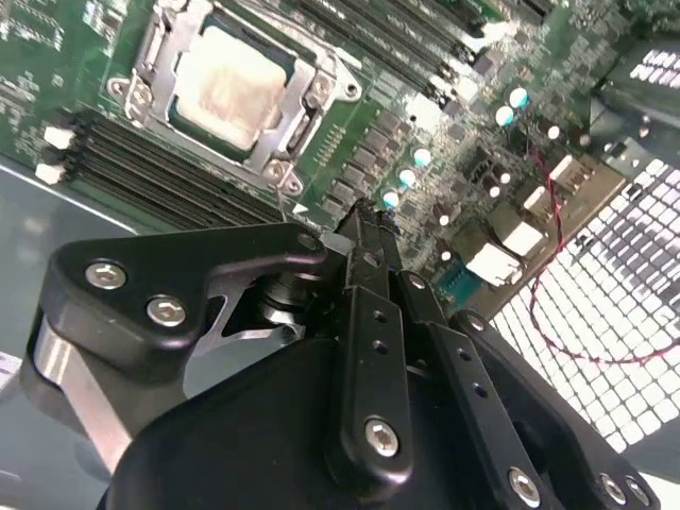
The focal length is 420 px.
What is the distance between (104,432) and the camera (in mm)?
65

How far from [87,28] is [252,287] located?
0.519 ft

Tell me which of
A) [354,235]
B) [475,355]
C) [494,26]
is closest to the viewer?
[475,355]

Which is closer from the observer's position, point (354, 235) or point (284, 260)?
point (284, 260)

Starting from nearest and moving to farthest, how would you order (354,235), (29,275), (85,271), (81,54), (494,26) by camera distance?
(85,271)
(354,235)
(494,26)
(81,54)
(29,275)

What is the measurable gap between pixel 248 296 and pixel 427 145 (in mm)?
136

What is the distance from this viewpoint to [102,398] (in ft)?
0.210

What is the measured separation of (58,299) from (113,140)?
170 mm

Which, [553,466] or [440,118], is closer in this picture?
[553,466]

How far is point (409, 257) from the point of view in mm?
240

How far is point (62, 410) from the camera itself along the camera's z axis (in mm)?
76

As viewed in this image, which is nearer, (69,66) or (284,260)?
(284,260)

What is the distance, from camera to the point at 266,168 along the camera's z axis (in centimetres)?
20.8

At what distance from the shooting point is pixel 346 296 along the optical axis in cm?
9.8

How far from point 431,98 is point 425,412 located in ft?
0.503

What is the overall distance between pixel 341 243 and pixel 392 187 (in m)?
0.097

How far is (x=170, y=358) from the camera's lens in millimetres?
67

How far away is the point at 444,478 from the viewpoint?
6.8 cm

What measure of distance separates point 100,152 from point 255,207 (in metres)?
0.081

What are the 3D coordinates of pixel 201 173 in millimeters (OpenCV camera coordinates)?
(-70, -41, 215)

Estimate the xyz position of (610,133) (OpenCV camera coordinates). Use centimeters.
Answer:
(12.5, -5.5, 19.1)

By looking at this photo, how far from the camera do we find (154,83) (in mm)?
188

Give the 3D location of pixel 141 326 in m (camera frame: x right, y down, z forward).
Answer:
(-0.030, 0.011, 0.065)
